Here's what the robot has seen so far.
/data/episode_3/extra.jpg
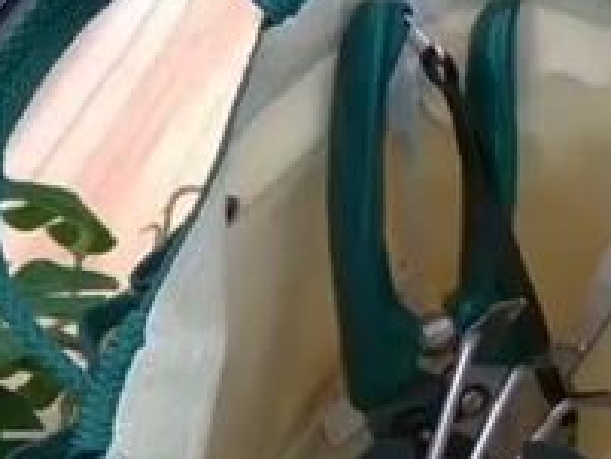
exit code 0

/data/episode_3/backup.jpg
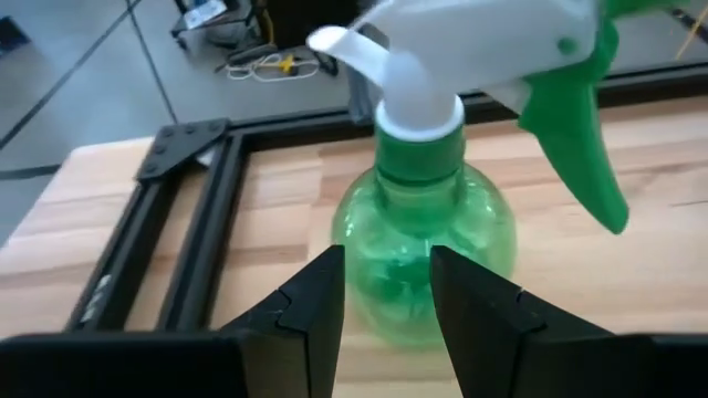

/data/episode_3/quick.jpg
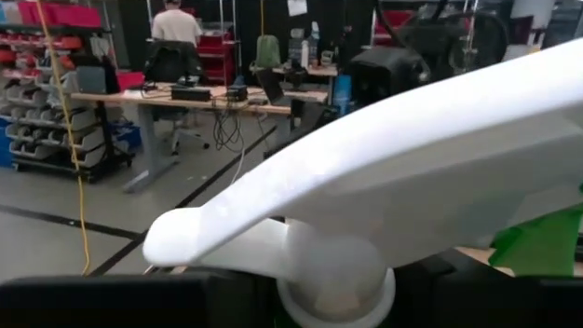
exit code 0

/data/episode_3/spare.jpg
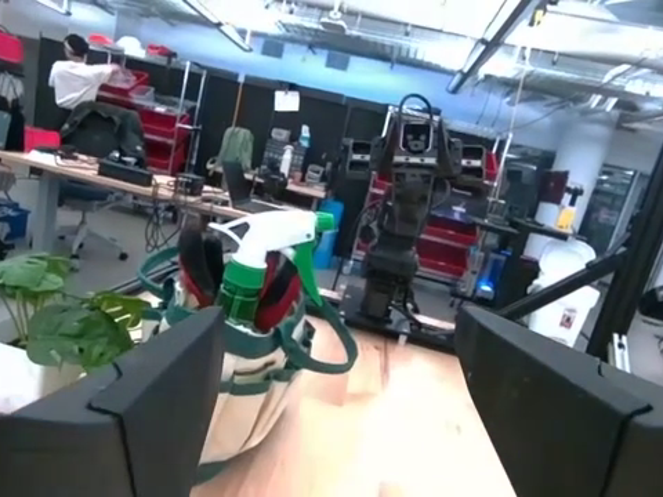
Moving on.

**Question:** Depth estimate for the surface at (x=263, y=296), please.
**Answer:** That's 36.1 centimeters.

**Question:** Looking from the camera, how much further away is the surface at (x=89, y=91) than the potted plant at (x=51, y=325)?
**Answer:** Looks like 307.9 centimeters.

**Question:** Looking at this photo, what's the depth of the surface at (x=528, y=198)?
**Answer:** I'd estimate 416.0 centimeters.

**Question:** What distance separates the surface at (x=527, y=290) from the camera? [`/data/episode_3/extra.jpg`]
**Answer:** Looks like 22.8 centimeters.

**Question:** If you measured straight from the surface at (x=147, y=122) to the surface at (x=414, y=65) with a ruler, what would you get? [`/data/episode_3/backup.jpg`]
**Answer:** Just about 214.1 centimeters.

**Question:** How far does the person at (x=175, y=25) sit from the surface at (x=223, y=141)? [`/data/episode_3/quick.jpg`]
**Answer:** Just about 144.4 centimeters.

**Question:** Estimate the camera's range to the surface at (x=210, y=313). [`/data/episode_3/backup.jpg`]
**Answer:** Around 21.1 centimeters.

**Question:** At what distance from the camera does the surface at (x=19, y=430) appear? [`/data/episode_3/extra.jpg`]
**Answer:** Somewhere near 21.9 centimeters.

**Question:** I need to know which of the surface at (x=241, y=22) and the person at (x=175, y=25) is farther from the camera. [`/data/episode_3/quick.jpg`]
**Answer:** The surface at (x=241, y=22) lies farther out.

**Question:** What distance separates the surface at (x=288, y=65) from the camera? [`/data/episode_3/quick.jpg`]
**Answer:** The camera is 357.4 centimeters from the surface at (x=288, y=65).

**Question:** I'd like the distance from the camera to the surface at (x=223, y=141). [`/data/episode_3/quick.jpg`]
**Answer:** Maybe 348.2 centimeters.

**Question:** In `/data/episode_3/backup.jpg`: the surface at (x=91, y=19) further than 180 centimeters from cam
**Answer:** Yes

